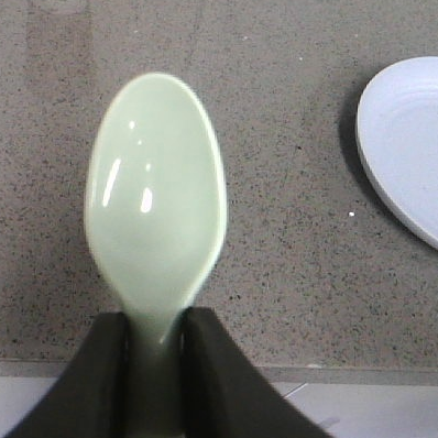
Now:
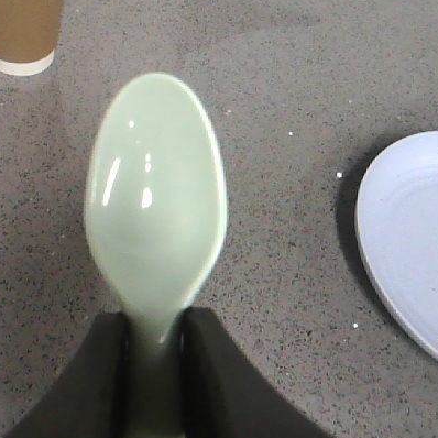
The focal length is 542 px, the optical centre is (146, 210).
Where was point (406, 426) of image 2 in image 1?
[393, 294]
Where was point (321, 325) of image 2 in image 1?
[321, 212]
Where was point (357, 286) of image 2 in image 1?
[355, 183]
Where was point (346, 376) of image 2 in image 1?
[341, 252]
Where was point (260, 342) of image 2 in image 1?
[266, 222]
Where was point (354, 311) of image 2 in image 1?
[352, 203]
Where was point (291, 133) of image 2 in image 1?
[301, 58]
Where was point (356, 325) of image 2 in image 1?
[352, 214]
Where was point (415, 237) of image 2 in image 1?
[409, 145]
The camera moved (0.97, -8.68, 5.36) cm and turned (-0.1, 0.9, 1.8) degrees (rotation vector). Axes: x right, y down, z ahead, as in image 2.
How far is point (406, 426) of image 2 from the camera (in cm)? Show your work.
Same point in image 1: (393, 294)
Lens distortion: small
Corrected for the turn = (393, 294) rotated by (0.1, -0.9, -1.8) degrees = (385, 285)
Disparity in y = 285 - 426 = -141 px
Pixels from centre = 285 - 210 = 75 px
Depth = (focal length * move down - pixels from centre * move ahead) / disparity = (542 * (-8.68) - 75 * 5.36) / (-141) = (-4704.56 - 402) / (-141) = -5106.56 / (-141) = 36.2 cm
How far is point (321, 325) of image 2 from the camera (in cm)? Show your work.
Same point in image 1: (321, 212)
Lens distortion: small
Corrected for the turn = (321, 212) rotated by (0.1, -0.9, -1.8) degrees = (312, 206)
Disparity in y = 206 - 325 = -119 px
Pixels from centre = 206 - 210 = -4 px
Depth = (focal length * move down - pixels from centre * move ahead) / disparity = (542 * (-8.68) - (-4) * 5.36) / (-119) = (-4704.56 - (-21.44)) / (-119) = -4683.12 / (-119) = 39.4 cm
